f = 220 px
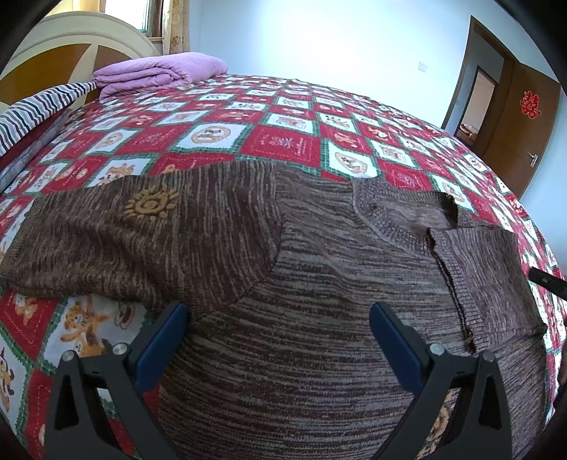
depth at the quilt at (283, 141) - 26.6 cm
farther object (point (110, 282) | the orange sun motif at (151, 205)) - the orange sun motif at (151, 205)
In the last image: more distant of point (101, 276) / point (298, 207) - point (298, 207)
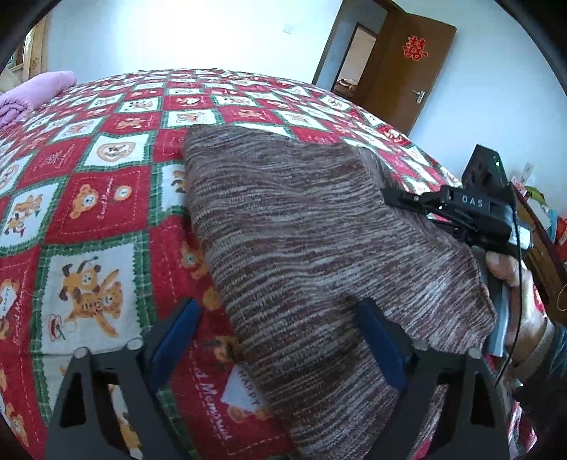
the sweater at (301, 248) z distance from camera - 12.6 cm
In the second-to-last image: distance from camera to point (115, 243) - 12.5 cm
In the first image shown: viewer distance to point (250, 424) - 7.3 cm
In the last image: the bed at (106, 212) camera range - 12.8 cm
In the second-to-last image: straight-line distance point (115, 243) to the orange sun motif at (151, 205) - 4.9 cm
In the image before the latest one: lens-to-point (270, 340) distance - 10.2 cm
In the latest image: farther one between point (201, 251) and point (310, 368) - point (201, 251)
